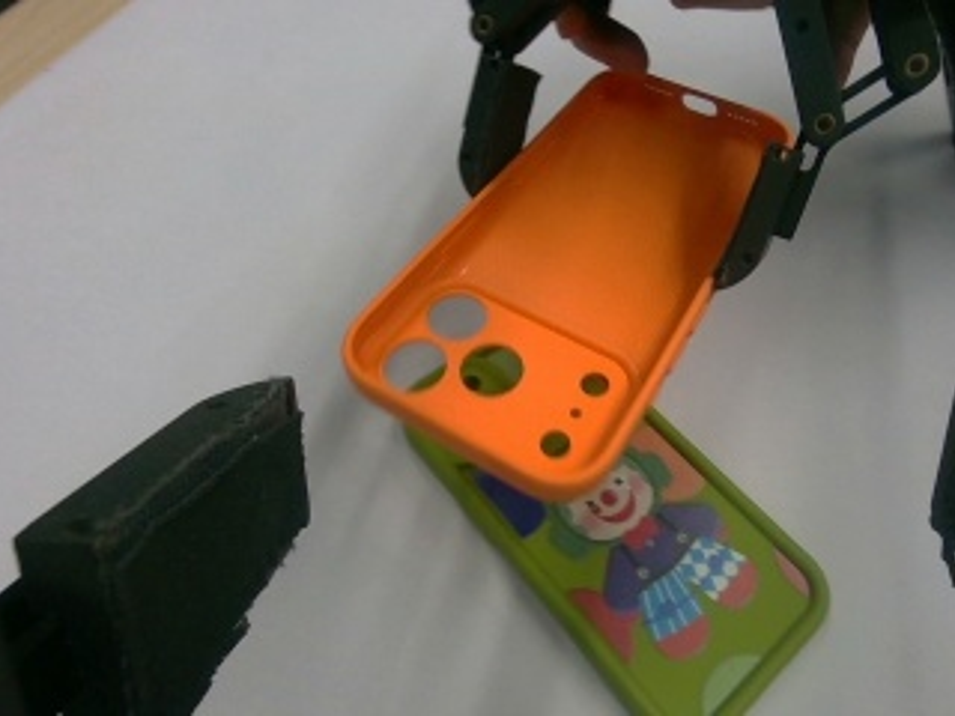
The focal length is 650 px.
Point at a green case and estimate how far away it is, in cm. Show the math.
Position in the image: (681, 589)
Opposite edges: (546, 602), (698, 450)
Apparent size = sqrt((698 - 546)^2 + (602 - 450)^2) = 215 px
Real size: about 7.4 cm
Depth = focal length * real size / apparent size = 650 * 7.4 / 215 = 22.4 cm
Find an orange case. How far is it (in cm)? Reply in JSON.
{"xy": [559, 287], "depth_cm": 18.8}
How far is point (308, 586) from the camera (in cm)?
20.8
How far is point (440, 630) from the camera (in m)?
0.20
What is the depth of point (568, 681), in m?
0.20
